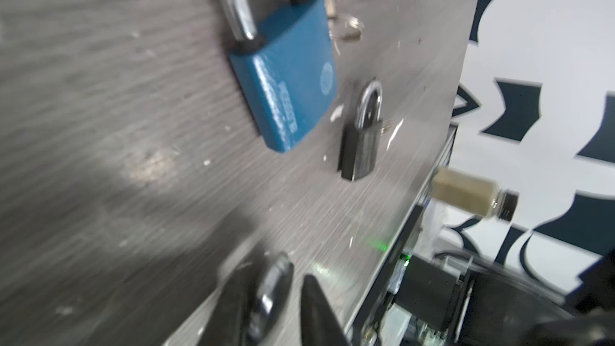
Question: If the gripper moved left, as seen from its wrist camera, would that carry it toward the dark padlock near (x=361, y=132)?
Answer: no

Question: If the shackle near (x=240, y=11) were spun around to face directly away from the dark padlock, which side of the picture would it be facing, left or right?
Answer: left

